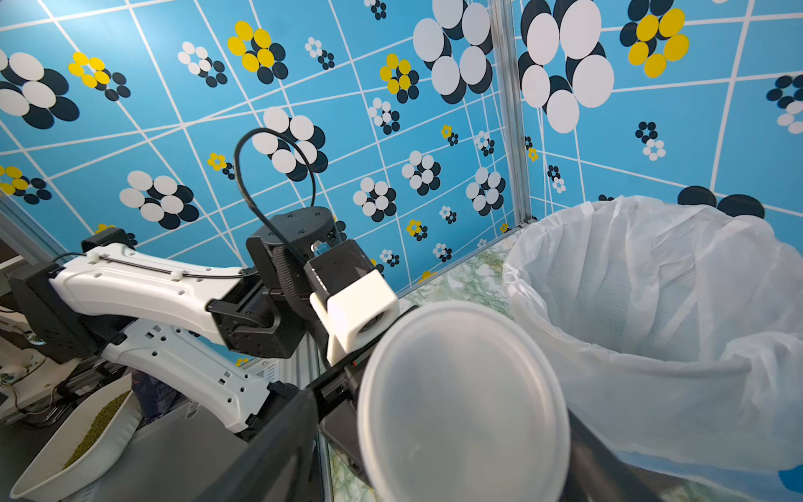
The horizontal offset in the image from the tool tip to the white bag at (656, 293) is 0.313 m right.
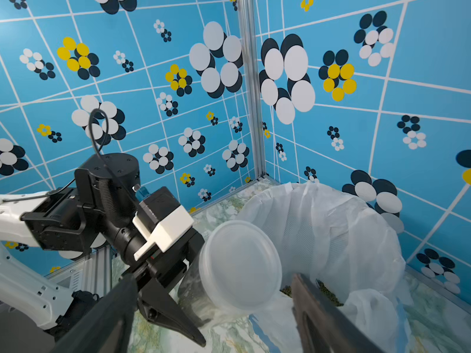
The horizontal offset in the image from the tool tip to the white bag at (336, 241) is 0.253 m right.
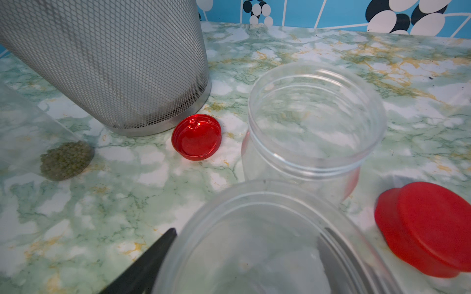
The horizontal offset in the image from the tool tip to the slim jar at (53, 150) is 0.217 m left.
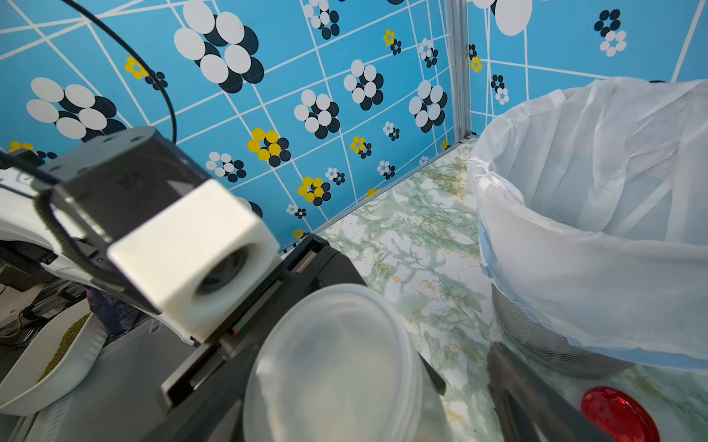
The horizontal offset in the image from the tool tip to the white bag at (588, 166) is 0.285 m right.
